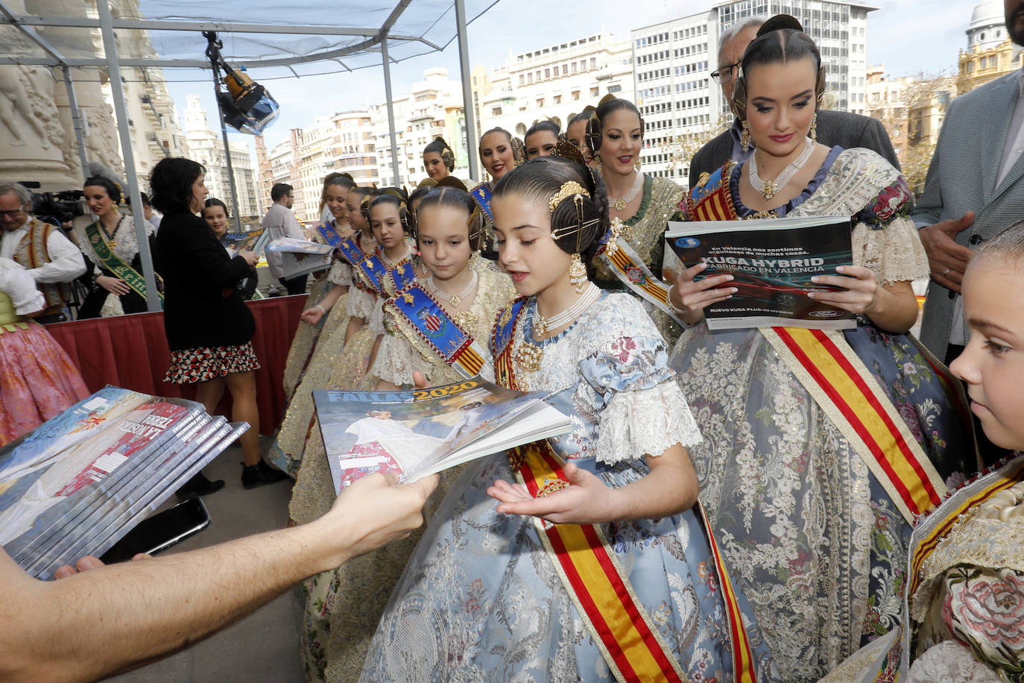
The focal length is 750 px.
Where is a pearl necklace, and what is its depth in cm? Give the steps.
Location: (566, 313)
Endpoints: (533, 332), (600, 291)
Apparent size = sqrt((600 - 533)**2 + (332 - 291)**2) = 79 px
Real size ~ 11.5 cm
Distance from the camera = focal length * real size / apparent size = 750 * 11.5 / 79 = 109.2 cm
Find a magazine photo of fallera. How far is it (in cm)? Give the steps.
Location: (428, 428)
Endpoints: (323, 438), (567, 417)
Apparent size = sqrt((567 - 323)**2 + (438 - 417)**2) = 245 px
Real size ~ 27.8 cm
Distance from the camera = focal length * real size / apparent size = 750 * 27.8 / 245 = 85.1 cm
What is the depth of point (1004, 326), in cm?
68.4
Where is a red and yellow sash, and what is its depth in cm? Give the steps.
Location: (841, 385)
Endpoints: (700, 186), (930, 508)
Apparent size = sqrt((930 - 700)**2 + (508 - 186)**2) = 396 px
Real size ~ 62.2 cm
Distance from the camera = focal length * real size / apparent size = 750 * 62.2 / 396 = 117.8 cm
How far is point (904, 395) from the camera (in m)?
1.206
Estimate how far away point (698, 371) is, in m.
1.323
